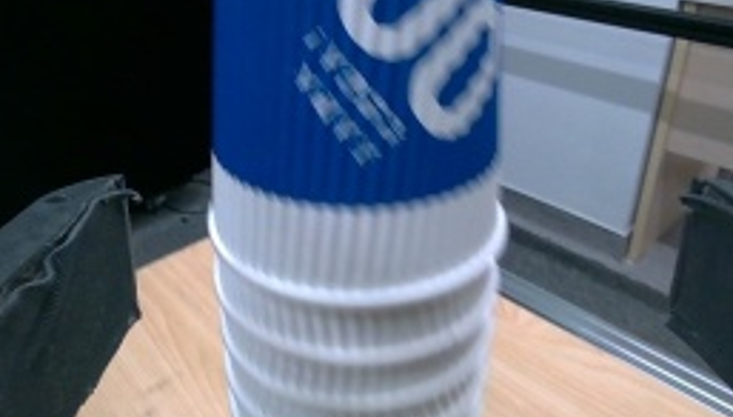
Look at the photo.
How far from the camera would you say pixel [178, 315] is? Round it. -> about 55 centimetres
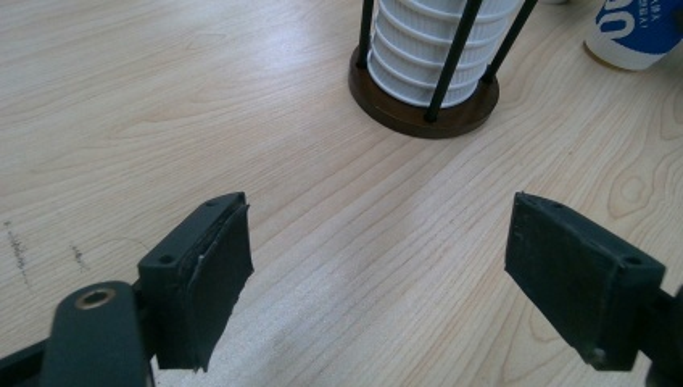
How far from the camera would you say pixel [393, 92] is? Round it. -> about 22 centimetres
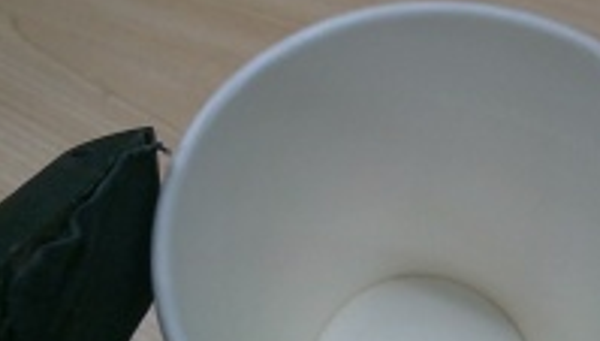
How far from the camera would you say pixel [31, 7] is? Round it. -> about 26 centimetres
